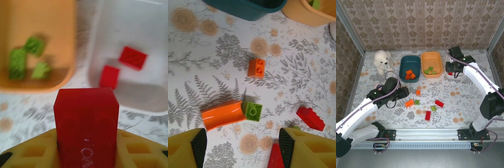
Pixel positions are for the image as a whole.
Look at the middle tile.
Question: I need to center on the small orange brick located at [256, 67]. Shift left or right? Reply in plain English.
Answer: From the hand's current position, the small orange brick located at [256, 67] is to the right.

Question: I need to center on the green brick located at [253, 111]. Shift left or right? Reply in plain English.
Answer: From the hand's current position, the green brick located at [253, 111] is to the right.

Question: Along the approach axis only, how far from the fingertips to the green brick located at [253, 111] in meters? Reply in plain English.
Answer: Along where the gripper points, the separation between its tips and the green brick located at [253, 111] is 0.134 m.

